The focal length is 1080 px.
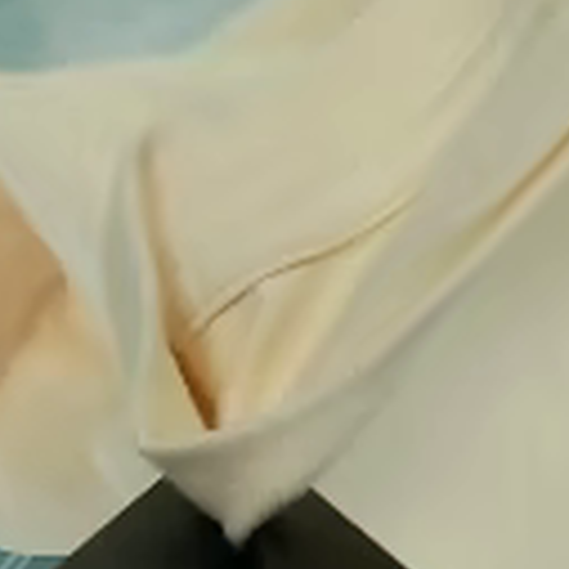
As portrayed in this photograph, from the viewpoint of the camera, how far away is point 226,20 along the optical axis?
1.202 ft

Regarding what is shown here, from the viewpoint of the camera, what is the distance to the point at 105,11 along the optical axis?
0.35 m

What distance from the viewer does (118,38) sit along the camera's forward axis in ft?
1.15

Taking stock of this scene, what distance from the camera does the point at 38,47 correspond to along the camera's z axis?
341mm

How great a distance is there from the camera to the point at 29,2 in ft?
1.12
